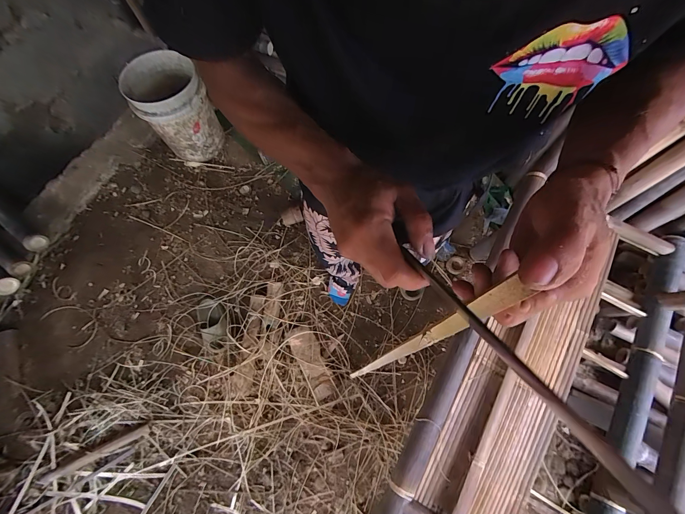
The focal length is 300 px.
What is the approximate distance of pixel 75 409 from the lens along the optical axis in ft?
3.619

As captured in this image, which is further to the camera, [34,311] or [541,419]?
[34,311]

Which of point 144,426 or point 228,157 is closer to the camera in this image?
point 144,426

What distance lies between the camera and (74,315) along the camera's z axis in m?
1.212

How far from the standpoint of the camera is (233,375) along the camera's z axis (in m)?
1.163

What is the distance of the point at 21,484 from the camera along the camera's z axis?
3.444ft

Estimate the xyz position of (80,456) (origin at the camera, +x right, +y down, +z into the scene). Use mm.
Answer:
(-926, 705, 1057)

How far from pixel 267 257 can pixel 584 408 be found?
1361mm

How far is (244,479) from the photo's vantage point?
1086mm

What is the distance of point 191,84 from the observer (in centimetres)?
119.1

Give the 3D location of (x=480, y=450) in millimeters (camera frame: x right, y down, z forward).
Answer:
(379, 531, 819)

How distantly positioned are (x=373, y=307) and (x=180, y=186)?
107.9 cm

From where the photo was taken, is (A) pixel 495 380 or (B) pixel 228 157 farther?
(B) pixel 228 157

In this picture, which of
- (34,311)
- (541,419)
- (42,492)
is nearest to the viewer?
(541,419)

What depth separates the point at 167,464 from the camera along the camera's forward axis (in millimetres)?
1097

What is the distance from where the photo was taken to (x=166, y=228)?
53.93 inches

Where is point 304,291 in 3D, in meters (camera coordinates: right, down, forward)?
(-0.166, 0.149, 1.298)

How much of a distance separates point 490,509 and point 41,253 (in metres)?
1.844

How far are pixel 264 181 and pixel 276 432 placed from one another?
42.85 inches

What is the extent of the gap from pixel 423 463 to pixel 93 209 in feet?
5.558

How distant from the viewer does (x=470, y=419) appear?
880 millimetres

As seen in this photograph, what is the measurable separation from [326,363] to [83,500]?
94.7cm

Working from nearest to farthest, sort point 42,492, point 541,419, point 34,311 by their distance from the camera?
point 541,419, point 42,492, point 34,311
